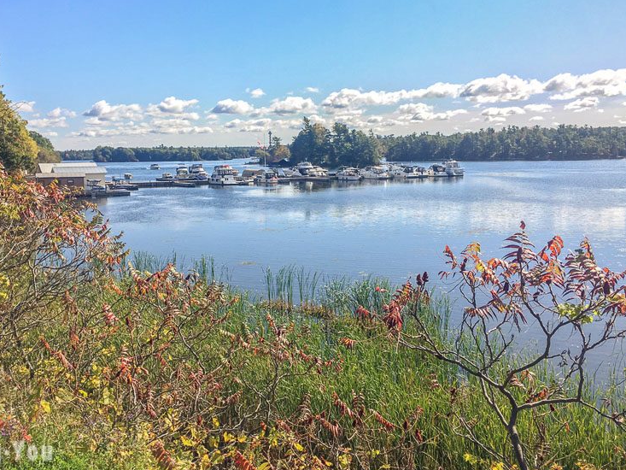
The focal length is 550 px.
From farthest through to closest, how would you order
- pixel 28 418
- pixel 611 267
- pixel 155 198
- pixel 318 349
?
pixel 155 198 > pixel 611 267 > pixel 318 349 > pixel 28 418

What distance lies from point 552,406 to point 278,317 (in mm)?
5858

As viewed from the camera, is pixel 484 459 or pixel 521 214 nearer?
pixel 484 459

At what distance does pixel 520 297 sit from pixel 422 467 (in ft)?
7.55

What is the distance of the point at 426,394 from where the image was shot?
6517 millimetres

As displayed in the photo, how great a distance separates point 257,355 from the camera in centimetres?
613

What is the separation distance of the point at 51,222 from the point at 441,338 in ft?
20.3

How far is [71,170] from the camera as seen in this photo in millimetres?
61593

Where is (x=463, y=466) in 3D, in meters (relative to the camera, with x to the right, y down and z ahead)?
(1.47, 2.26, 5.48)

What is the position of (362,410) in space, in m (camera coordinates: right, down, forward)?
(0.50, 1.77, 5.59)

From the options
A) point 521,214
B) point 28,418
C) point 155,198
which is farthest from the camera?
point 155,198

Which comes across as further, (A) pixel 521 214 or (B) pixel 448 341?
(A) pixel 521 214

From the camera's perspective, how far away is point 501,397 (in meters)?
6.39

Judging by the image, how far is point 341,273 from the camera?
1804 cm

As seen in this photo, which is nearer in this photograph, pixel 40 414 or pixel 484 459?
pixel 40 414

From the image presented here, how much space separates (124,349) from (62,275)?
2.41 meters

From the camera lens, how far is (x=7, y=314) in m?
5.37

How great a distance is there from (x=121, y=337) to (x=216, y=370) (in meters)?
2.13

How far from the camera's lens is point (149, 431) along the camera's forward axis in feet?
14.9

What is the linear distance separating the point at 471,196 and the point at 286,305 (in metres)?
40.4

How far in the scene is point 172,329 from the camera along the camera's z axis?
539 cm

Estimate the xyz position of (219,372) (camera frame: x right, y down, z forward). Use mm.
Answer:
(-1142, 1663, 6623)

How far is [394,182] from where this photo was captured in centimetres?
7689
